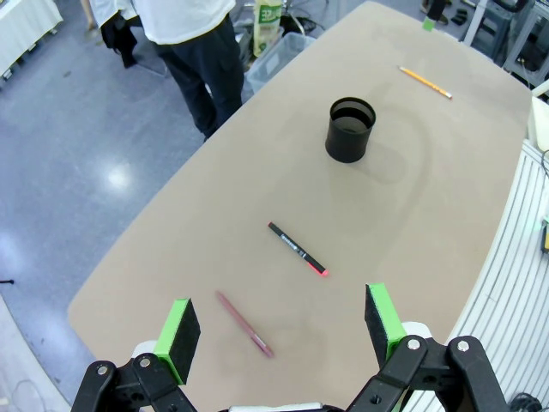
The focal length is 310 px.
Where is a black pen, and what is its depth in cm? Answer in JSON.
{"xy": [298, 249], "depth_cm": 52.9}
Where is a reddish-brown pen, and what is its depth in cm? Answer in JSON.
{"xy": [245, 324], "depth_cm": 49.0}
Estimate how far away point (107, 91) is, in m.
2.028
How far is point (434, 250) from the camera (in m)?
0.519
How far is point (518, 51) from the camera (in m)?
1.575
